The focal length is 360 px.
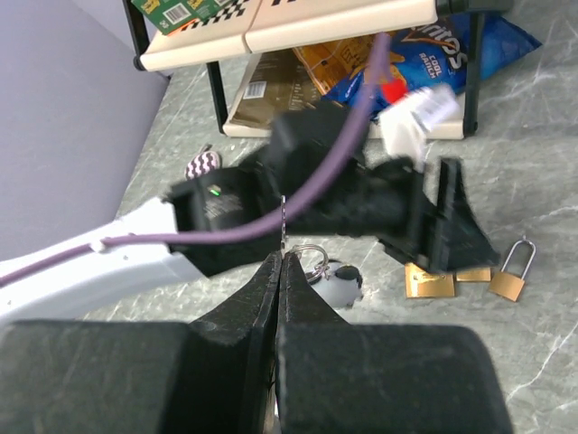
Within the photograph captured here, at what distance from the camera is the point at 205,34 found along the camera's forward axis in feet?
1.64

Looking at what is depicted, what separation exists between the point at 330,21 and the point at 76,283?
34.3cm

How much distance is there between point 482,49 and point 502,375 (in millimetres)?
389

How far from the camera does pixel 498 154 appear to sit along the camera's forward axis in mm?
462

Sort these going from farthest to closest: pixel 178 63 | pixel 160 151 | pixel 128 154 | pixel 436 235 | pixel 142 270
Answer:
pixel 128 154
pixel 160 151
pixel 178 63
pixel 436 235
pixel 142 270

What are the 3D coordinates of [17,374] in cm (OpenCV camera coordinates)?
(-2.5, 1.4, 3.2)

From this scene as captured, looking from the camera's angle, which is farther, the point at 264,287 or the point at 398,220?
the point at 398,220

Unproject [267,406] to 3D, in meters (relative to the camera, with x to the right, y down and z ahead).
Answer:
(-0.006, 0.042, 0.077)

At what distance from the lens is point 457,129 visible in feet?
1.57

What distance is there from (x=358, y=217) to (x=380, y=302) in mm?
227

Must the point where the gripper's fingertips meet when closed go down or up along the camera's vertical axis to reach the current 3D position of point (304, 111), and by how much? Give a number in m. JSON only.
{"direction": "up", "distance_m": 0.090}

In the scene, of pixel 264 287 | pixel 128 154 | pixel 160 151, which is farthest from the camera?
pixel 128 154

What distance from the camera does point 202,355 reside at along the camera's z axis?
0.131 feet

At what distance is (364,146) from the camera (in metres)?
0.24

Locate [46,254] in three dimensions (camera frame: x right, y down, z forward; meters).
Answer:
(-0.189, 0.030, 0.267)

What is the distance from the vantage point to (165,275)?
269 millimetres

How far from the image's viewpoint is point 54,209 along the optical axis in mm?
786

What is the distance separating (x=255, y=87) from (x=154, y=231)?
47.2cm

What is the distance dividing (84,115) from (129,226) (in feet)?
2.35

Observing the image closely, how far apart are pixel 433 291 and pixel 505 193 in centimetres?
15.3

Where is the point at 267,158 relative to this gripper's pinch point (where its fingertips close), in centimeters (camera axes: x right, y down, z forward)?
(-1.5, -5.9, 11.0)

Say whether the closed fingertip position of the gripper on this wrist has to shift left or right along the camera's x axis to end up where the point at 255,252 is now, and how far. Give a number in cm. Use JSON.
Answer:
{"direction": "left", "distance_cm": 2.5}

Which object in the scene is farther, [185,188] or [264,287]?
[185,188]

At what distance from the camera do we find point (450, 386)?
0.03 meters

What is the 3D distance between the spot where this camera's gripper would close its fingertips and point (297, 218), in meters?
0.12

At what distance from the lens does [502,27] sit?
1.531ft

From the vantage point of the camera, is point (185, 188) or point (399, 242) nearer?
point (185, 188)
